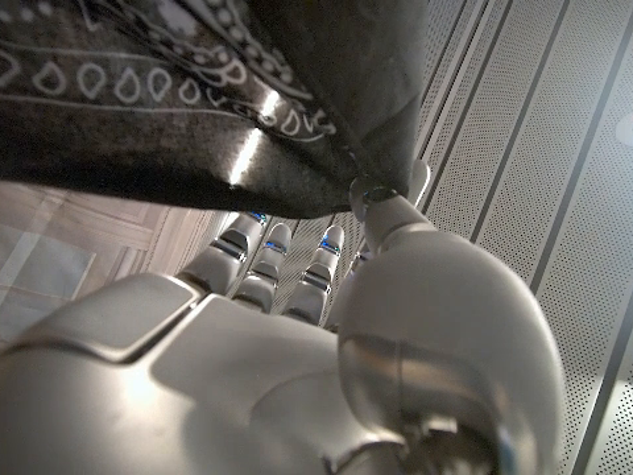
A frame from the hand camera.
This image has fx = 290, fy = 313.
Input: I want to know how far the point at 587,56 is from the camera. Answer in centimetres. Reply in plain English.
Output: It's roughly 92.7 centimetres from the lens.
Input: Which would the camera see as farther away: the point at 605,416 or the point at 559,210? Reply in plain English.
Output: The point at 559,210, by depth.
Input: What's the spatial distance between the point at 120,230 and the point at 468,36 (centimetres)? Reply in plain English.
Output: I'd say 142.9 centimetres.
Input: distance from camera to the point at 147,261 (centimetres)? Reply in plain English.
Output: Depth: 51.2 centimetres.
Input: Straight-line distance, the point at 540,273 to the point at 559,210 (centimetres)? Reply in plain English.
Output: Approximately 18.7 centimetres.
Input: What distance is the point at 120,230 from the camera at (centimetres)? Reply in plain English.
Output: Close to 46.7 centimetres.
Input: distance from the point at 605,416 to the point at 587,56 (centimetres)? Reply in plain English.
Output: Around 99.0 centimetres, point to point.
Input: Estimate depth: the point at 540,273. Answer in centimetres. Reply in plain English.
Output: Roughly 82.5 centimetres.
